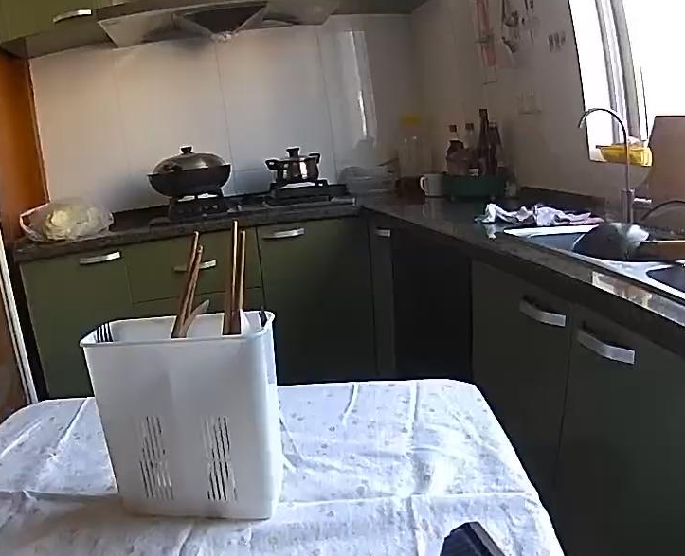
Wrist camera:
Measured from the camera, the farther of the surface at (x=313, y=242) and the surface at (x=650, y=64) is the surface at (x=313, y=242).
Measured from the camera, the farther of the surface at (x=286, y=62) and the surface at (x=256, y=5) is the surface at (x=286, y=62).
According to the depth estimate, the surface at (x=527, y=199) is 196 cm from the camera.
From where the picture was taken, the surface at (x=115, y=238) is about 194 cm away.
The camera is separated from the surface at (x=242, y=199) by 223 cm.
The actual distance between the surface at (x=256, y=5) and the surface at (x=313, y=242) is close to 95 cm.
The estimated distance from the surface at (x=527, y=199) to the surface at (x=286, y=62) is 122 cm.
